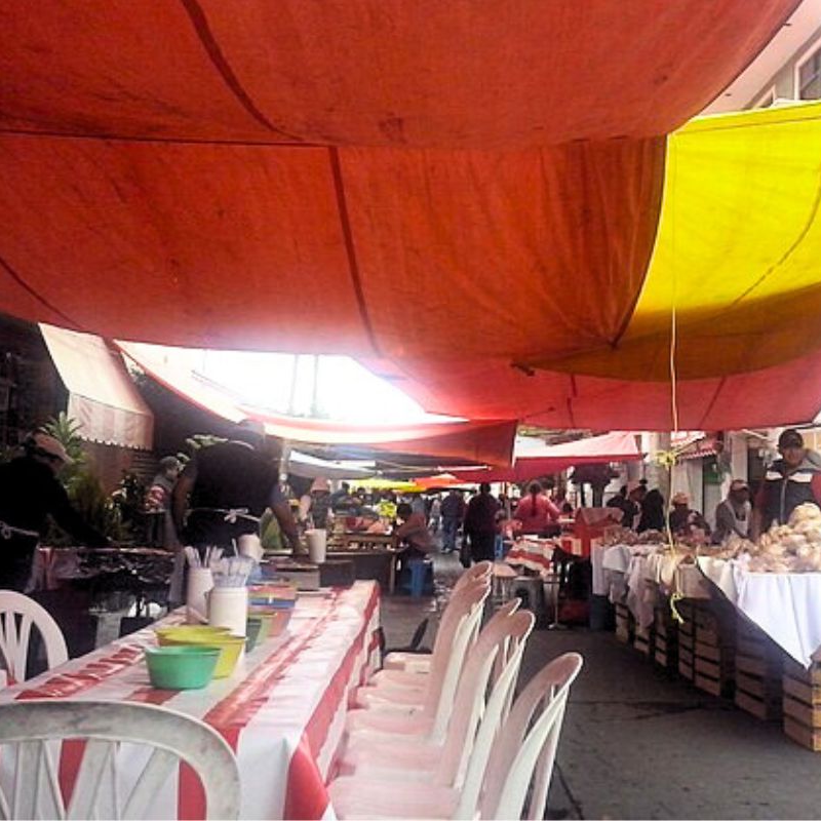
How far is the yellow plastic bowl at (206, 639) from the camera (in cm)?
321.5
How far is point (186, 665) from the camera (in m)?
2.990
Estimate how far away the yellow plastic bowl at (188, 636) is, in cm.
330.1
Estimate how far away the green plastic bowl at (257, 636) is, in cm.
391.2
